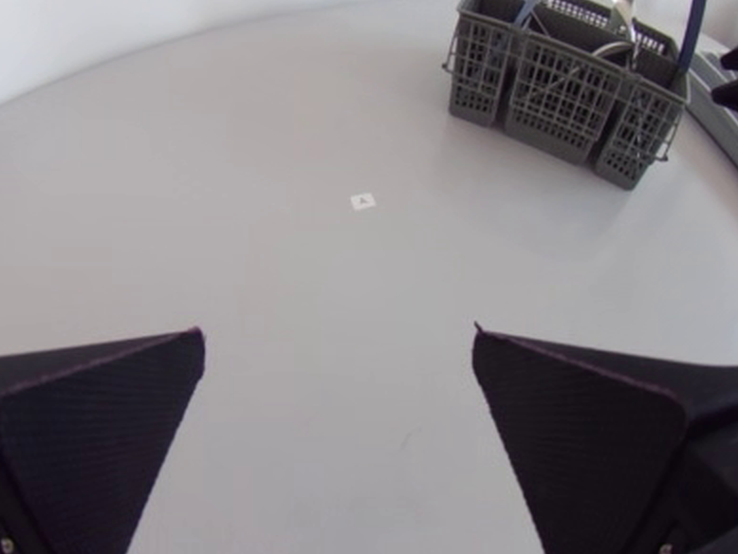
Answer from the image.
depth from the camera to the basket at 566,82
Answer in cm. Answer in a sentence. The z-distance from the camera to the basket at 566,82 is 32.0 centimeters.
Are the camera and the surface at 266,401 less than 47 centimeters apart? Yes.
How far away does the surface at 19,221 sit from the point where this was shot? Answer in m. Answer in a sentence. In camera coordinates, the surface at 19,221 has a depth of 0.336 meters.
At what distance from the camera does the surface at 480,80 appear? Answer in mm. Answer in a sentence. The camera sees the surface at 480,80 at a depth of 360 millimeters.
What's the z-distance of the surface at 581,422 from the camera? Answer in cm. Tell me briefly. The surface at 581,422 sits 7.1 centimeters from the camera.
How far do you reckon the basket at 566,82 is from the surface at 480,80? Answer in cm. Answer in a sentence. The vector from the basket at 566,82 to the surface at 480,80 has a length of 8.2 centimeters.
